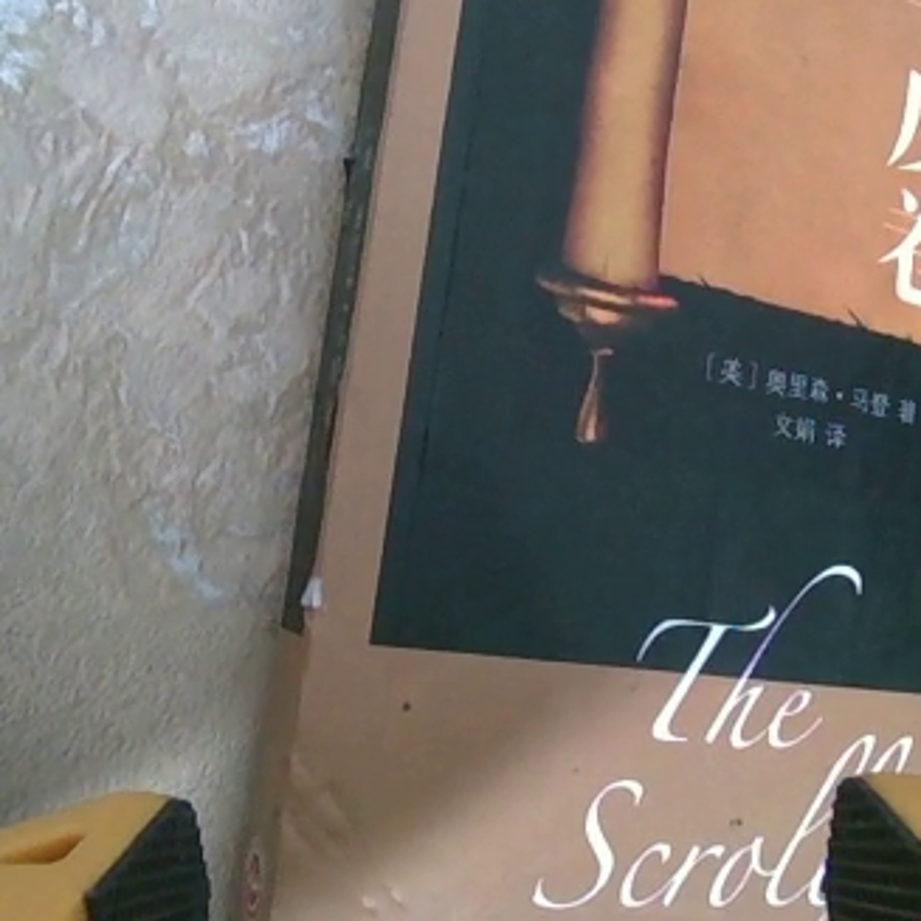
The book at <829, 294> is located 79mm from the end effector's fingertips.
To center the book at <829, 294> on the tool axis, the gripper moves 38mm right and 27mm up.
